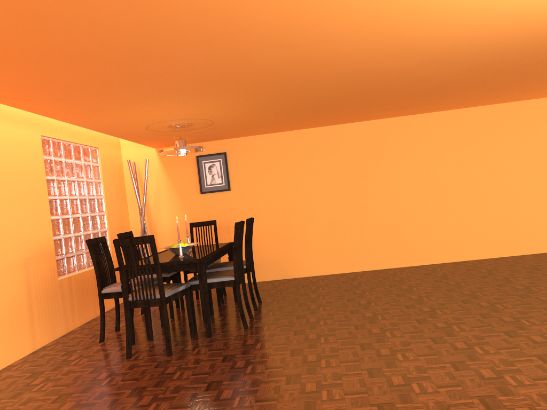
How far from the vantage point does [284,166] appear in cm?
553

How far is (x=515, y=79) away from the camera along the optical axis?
403 centimetres

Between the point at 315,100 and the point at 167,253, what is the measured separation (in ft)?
6.05

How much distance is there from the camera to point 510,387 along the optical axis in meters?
2.07

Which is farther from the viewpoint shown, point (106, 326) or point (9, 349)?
point (106, 326)

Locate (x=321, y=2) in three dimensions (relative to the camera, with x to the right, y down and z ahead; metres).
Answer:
(0.20, -0.83, 1.94)

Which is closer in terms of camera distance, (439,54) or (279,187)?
(439,54)

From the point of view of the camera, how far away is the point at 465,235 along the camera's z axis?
17.6ft

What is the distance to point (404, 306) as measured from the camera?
3671 millimetres

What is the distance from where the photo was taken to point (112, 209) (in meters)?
5.29

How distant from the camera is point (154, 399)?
2.40 m

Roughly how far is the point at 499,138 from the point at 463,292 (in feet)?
7.44

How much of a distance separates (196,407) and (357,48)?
6.70ft

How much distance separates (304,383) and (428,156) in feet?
12.1

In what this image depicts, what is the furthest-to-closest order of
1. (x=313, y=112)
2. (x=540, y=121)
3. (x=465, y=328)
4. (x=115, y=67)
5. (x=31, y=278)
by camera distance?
(x=540, y=121), (x=313, y=112), (x=31, y=278), (x=465, y=328), (x=115, y=67)

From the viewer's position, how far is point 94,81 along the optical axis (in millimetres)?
2664

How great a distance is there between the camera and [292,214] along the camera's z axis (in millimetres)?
5529

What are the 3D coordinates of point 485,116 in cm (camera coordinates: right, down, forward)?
(238, -100, 531)

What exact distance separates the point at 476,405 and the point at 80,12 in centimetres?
219

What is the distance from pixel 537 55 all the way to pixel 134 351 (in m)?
3.46

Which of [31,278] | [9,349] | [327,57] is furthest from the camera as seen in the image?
[31,278]

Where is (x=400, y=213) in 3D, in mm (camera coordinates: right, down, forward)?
(1458, 101, 5420)

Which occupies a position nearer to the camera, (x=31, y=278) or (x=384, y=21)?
(x=384, y=21)
